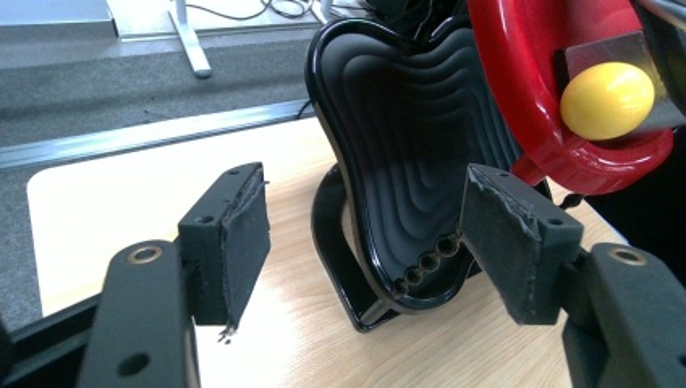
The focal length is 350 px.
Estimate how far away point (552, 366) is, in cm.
44.5
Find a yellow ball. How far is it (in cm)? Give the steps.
Position in the image: (609, 96)
Edge pixels: (591, 68), (623, 133)
Span in the image = √((623 - 591)² + (133 - 68)²) = 72 px
Actual span ≈ 2.9 cm
Distance = focal length · actual span / span in the image = 350 · 2.9 / 72 = 14.1 cm
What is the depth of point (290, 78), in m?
1.626
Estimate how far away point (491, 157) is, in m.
0.437
